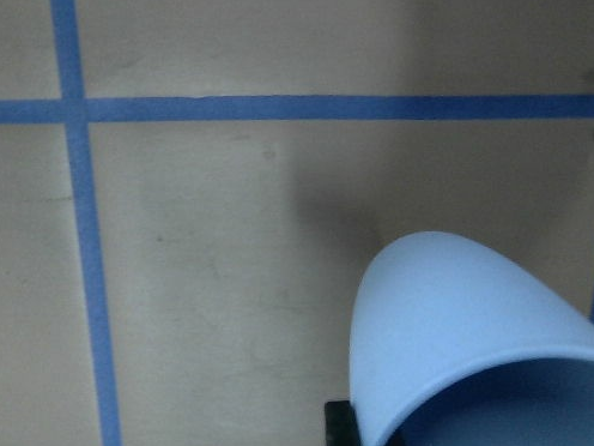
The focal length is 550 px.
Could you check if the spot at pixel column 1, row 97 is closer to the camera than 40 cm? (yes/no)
Yes.

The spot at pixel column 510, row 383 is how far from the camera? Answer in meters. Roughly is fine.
Approximately 0.19 m.

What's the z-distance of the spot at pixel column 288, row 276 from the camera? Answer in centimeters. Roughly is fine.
Looks like 26 cm.

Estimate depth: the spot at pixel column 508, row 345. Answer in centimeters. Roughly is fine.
Roughly 13 cm from the viewpoint.

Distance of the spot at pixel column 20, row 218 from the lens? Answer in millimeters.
That's 255 mm.

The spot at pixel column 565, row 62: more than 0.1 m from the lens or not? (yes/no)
Yes.

